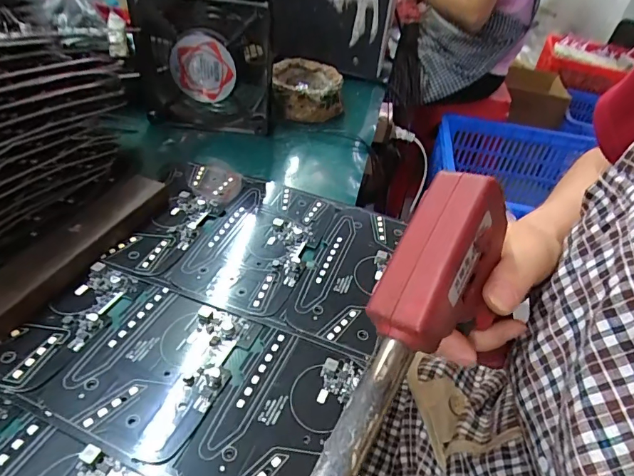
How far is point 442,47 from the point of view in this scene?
1.265 m

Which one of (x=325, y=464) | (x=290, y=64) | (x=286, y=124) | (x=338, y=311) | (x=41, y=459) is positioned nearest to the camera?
(x=325, y=464)

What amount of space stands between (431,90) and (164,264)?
117.9 cm

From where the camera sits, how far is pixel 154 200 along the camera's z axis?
322mm

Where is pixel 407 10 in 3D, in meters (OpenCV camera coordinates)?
(0.201, -0.507, 0.961)

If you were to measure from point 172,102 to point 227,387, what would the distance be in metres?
0.308

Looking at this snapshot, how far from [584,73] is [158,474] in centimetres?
245.3

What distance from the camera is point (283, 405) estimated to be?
0.719ft

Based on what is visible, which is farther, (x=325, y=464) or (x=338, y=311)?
(x=338, y=311)

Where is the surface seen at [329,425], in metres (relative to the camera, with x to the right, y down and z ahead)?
(0.006, 0.093, 0.214)

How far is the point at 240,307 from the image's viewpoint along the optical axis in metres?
0.263

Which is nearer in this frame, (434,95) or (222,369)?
(222,369)

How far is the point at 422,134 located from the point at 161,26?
1.118 m

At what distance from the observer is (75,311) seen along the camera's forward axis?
0.824ft

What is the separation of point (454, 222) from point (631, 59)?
2665 millimetres

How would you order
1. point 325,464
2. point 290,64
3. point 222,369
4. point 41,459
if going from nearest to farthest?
point 325,464 < point 41,459 < point 222,369 < point 290,64

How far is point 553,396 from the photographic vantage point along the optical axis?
197 millimetres

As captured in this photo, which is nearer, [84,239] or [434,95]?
[84,239]

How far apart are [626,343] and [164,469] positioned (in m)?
0.199

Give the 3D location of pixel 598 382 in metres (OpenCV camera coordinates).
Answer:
(0.111, 0.057, 0.169)

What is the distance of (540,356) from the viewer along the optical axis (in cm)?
20.9

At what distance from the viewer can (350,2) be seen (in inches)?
21.29

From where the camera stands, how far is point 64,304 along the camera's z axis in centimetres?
25.3
